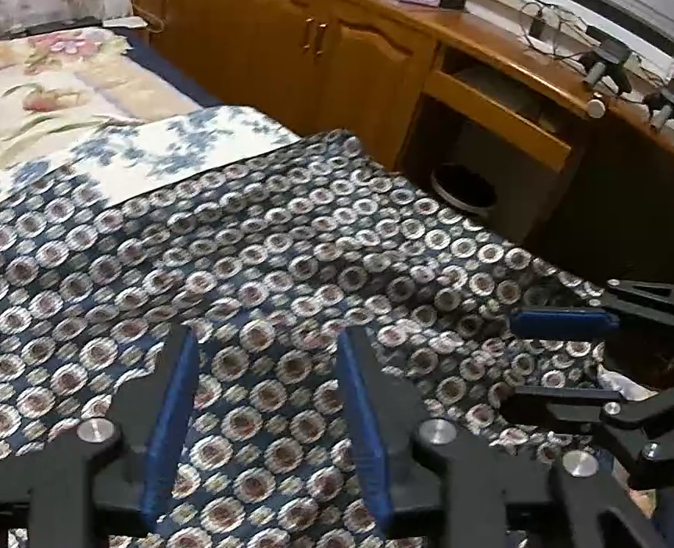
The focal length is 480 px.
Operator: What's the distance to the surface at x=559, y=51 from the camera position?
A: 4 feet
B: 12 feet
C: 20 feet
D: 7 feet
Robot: A
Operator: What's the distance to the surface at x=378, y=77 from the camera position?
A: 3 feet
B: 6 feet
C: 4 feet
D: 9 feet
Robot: C
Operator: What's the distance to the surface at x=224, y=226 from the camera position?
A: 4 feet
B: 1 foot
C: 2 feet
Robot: B
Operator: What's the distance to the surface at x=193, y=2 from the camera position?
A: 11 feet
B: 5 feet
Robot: B
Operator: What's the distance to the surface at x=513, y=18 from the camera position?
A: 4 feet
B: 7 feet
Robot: A
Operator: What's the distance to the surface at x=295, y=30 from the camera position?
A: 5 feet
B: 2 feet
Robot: A
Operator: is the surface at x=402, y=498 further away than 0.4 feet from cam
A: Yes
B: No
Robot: B
